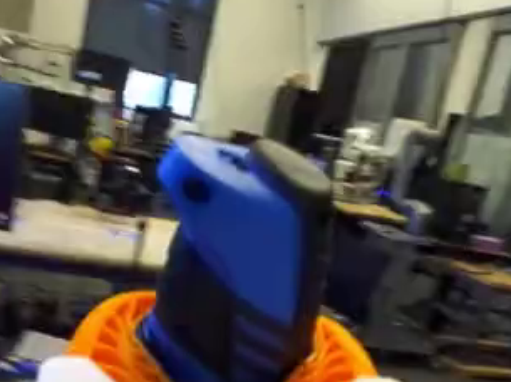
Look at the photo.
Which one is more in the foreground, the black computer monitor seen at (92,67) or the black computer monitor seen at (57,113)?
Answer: The black computer monitor seen at (57,113) is in front.
